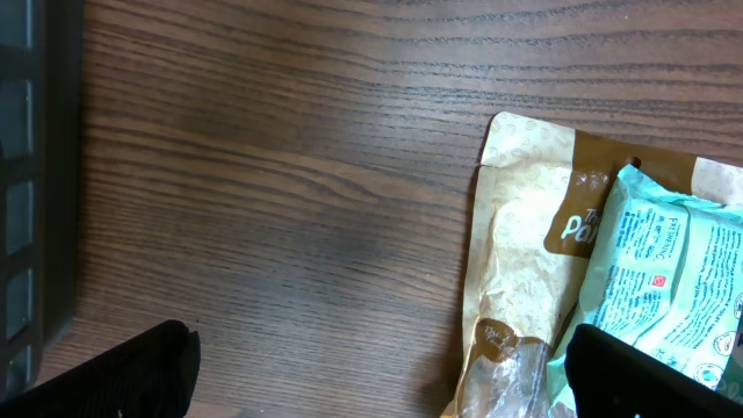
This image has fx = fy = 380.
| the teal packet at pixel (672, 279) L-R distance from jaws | 0.140 m right. |
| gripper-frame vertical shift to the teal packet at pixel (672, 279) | 0.033 m down. |
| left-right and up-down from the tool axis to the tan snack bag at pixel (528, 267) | 0.080 m right, 0.038 m down. |
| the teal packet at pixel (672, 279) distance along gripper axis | 0.071 m. |
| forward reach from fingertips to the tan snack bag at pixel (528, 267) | 0.088 m. |
